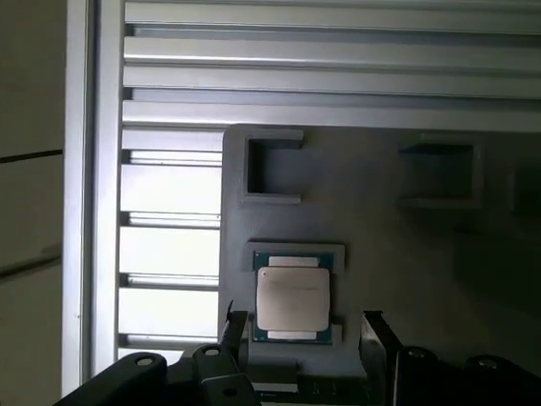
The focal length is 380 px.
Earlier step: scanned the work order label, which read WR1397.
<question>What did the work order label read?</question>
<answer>It read WR1397.</answer>
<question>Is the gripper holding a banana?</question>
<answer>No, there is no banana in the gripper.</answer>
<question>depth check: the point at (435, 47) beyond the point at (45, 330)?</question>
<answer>no</answer>
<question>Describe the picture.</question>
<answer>A black robot gripper is over a dark grey fixture holding a square processor chip, set on a slotted silver metal surface.</answer>
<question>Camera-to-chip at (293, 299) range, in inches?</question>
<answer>~8.5 inches</answer>
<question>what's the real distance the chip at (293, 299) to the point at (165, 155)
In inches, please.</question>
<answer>~4.7 inches</answer>
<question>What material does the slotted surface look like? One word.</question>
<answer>Metal</answer>
